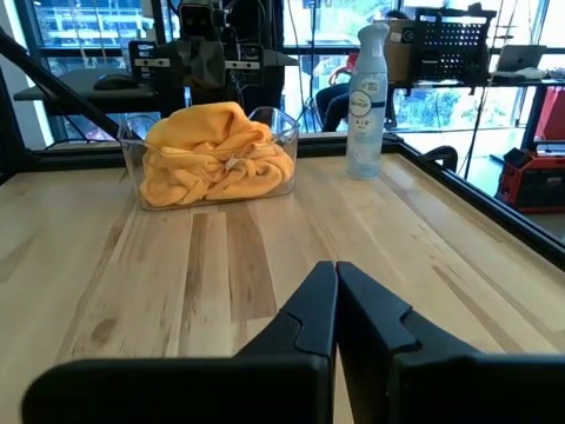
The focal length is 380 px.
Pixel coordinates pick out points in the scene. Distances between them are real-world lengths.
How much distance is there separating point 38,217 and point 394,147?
65.5 cm

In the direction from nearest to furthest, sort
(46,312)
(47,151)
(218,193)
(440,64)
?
(46,312) → (218,193) → (47,151) → (440,64)

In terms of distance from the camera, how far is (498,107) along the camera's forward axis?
151.21 inches

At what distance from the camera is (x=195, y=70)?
50.4 centimetres

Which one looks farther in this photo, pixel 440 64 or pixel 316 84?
pixel 316 84

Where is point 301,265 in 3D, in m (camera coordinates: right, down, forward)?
(0.022, 0.060, 0.426)

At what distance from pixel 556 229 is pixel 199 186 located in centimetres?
253.9

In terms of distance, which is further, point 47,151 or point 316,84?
point 316,84

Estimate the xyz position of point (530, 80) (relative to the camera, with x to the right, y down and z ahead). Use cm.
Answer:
(171.8, -91.2, 254.8)

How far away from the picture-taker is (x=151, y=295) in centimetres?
38.3

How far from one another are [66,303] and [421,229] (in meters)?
0.416

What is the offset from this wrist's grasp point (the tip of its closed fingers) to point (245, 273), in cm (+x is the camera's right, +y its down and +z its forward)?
(-5.6, 4.7, 30.5)

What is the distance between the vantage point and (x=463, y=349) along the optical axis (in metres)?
0.059

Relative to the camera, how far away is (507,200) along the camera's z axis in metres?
2.514

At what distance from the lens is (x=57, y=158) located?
722 mm

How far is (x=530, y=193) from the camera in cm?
242.7

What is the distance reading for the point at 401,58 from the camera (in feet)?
7.805

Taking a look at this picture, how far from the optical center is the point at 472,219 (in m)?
0.520

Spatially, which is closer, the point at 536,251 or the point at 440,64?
the point at 536,251

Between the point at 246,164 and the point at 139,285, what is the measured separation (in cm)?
21.5

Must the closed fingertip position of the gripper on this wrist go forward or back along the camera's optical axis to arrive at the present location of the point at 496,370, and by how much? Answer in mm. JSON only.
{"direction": "back", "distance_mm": 75}

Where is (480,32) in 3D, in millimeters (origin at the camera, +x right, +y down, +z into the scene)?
(1247, -1130, 2329)

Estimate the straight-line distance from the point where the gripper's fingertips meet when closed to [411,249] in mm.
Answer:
372

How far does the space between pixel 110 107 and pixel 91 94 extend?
5.7 cm

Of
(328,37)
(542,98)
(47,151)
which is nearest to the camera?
(47,151)

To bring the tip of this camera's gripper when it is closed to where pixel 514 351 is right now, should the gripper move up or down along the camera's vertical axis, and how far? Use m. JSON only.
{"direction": "down", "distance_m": 0.097}

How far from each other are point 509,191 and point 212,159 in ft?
8.399
